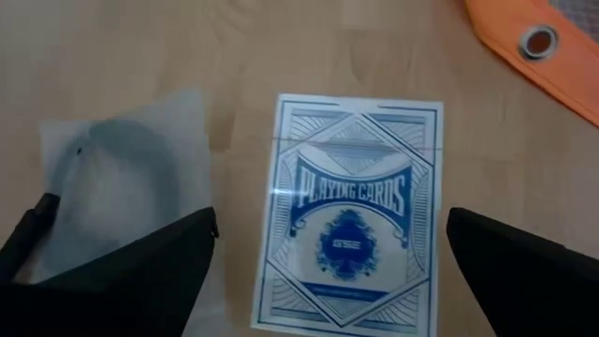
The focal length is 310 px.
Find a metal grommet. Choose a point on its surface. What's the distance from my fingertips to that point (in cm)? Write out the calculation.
Where the fingertips would meet: at (331, 221), depth ≈ 10.9 cm
Metal grommet: at (537, 47), depth ≈ 13.5 cm
Ahead = object depth − fingertip depth = 13.5 − 10.9 = 2.6 cm
Right of the fingertips ≈ 9.5 cm
Down from the fingertips ≈ -7.4 cm
Total distance = √(ahead² + right² + down²) = √(2.6² + 9.5² + (-7.4)²) = 12.3 cm
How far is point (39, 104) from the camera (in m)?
0.157
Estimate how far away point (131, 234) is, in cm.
13.0
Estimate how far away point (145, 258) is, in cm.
6.8
